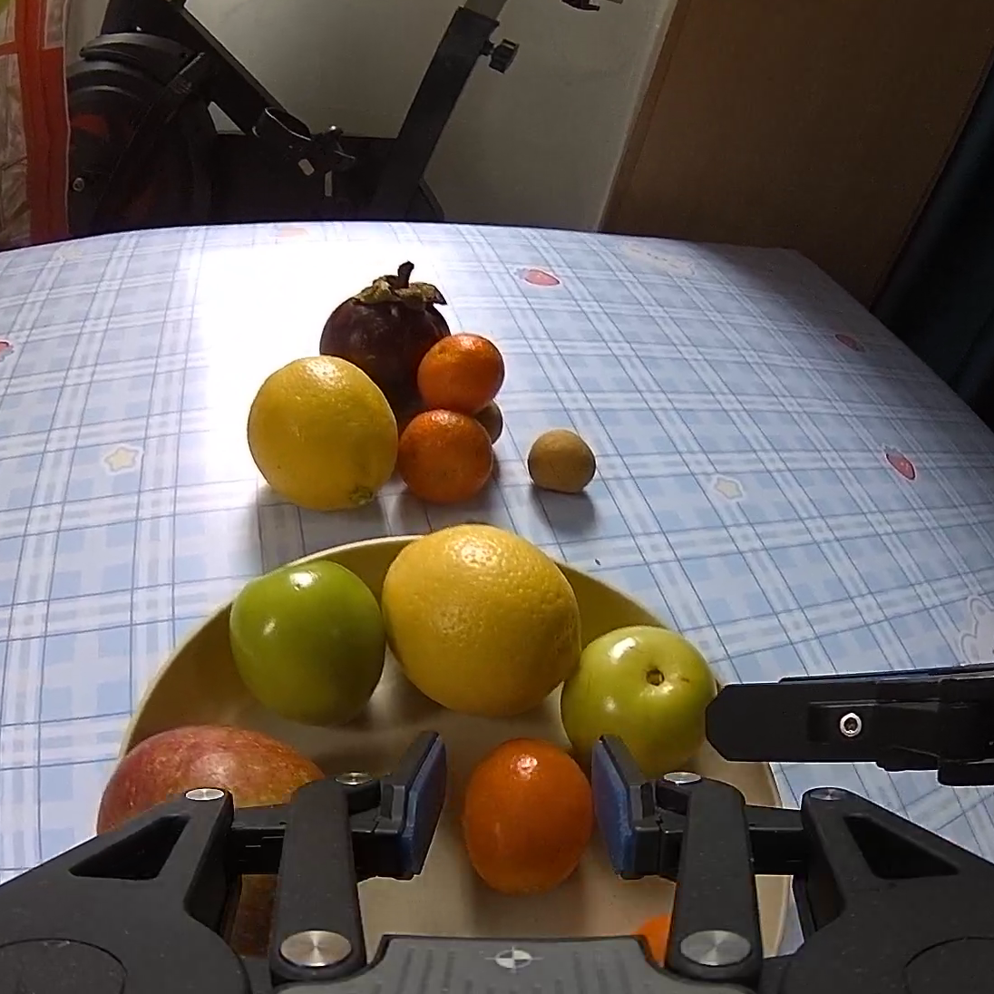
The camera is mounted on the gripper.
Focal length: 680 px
Pulled directly away from the camera, would the yellow fruit near (481, 614) lead the way ahead of the mangosteen? Return JSON.
=> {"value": "no"}
Would a stick that only spans the distance from the camera to the mangosteen be long enough to touch the yellow fruit near (481, 614) from the camera? Return JSON.
=> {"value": "yes"}
